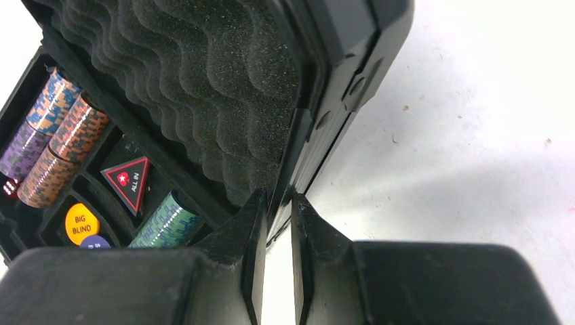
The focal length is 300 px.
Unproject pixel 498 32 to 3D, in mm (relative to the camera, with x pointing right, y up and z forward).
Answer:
(171, 104, 234)

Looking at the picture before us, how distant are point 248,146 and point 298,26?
88 millimetres

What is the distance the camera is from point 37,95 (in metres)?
0.33

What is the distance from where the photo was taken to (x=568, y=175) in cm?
21.8

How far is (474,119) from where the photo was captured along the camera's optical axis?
237 mm

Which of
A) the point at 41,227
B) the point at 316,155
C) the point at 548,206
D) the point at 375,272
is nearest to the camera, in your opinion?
the point at 375,272

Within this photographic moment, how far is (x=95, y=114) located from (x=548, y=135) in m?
0.40

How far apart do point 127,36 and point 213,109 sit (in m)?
0.07

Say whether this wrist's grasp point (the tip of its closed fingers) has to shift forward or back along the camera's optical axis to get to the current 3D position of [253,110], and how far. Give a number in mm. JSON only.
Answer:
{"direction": "back", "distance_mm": 19}

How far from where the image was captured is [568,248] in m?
0.22

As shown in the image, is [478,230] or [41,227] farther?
[41,227]

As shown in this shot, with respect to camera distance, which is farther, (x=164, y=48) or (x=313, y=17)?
(x=164, y=48)

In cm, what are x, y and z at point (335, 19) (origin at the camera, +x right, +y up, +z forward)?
(1.1, 3.1, 6.3)

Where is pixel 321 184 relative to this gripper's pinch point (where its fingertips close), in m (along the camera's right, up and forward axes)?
(0.037, -0.002, 0.122)

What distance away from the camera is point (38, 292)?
0.099 feet

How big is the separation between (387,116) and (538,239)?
148mm

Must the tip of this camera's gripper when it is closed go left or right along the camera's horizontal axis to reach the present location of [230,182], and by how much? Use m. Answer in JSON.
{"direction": "left", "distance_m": 0.033}

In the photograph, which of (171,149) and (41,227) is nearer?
(171,149)

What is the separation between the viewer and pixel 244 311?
2.51 inches

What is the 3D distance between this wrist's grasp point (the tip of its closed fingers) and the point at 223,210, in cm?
9.8

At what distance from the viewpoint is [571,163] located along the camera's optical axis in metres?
0.22

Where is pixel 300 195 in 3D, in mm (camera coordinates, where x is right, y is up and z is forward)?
(7, -15, 136)

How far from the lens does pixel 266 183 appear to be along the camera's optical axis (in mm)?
159

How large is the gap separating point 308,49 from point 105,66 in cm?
25.3

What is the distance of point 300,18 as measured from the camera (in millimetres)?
64

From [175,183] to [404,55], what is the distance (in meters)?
0.22

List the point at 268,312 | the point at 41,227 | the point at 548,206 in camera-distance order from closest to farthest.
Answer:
the point at 548,206 < the point at 268,312 < the point at 41,227
